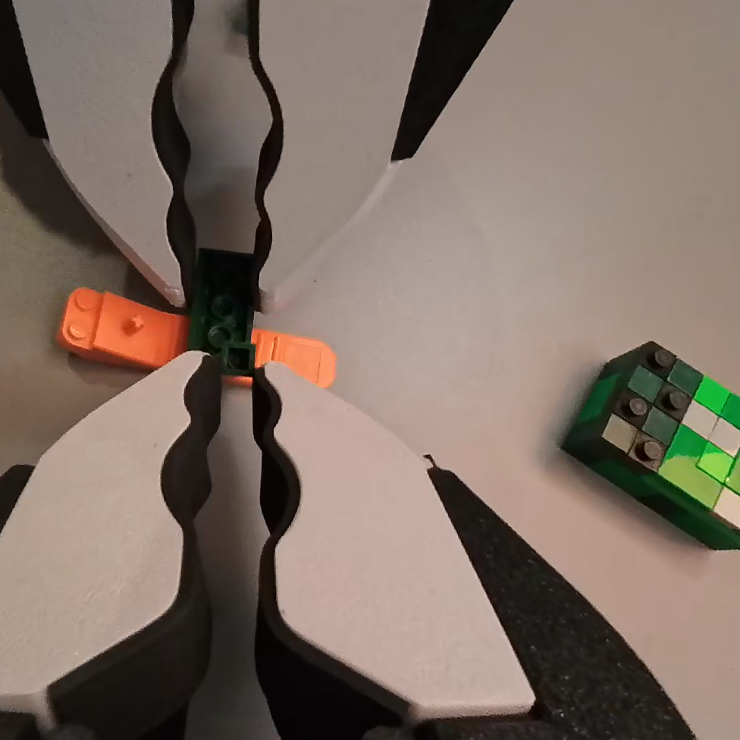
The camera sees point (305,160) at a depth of 12.0cm.
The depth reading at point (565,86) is 22.9cm.
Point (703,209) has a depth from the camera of 22.7cm.
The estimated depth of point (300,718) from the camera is 7.1cm.
